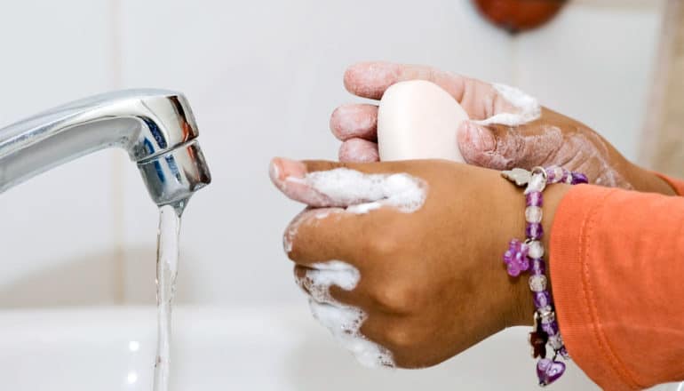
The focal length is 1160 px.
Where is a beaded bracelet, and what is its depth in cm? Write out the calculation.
Pixel: (538, 266)
Endpoints: (533, 168), (545, 385)
Apparent size = sqrt((545 - 533)^2 + (385 - 168)^2) = 217 px
True size ≈ 7.3 cm
Depth = focal length * true size / apparent size = 1160 * 7.3 / 217 = 39.0 cm
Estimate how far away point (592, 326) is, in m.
0.383
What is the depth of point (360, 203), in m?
0.378
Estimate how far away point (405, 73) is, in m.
0.450
